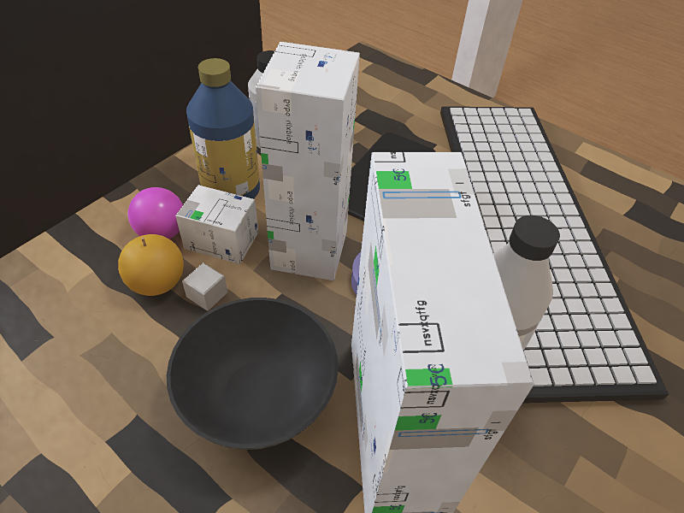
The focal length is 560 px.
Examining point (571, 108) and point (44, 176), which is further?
point (571, 108)

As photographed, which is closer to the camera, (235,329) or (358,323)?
(358,323)

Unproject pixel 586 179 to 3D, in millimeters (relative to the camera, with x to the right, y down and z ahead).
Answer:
(305, -97, 696)

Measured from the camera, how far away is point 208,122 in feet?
1.810

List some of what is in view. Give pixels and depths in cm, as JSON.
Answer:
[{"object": "bowl", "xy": [252, 373], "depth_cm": 49.4}, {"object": "box", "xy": [429, 337], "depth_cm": 26.2}, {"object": "block", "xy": [205, 286], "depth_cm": 52.4}]

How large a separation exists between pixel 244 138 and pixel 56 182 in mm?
446

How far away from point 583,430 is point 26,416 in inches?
18.46

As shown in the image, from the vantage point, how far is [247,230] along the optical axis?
575mm

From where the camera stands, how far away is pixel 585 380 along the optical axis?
0.489m

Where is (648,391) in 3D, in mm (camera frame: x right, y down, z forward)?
(269, 118, 488)

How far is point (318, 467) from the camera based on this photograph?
1.464ft

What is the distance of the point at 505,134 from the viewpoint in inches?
28.39

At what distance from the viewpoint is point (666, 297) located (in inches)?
22.72

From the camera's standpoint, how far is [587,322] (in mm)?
530

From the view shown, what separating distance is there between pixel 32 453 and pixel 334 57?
0.397m

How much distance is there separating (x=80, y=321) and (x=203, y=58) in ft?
1.986

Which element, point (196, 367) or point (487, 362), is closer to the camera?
point (487, 362)

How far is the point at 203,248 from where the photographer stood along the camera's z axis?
0.579m
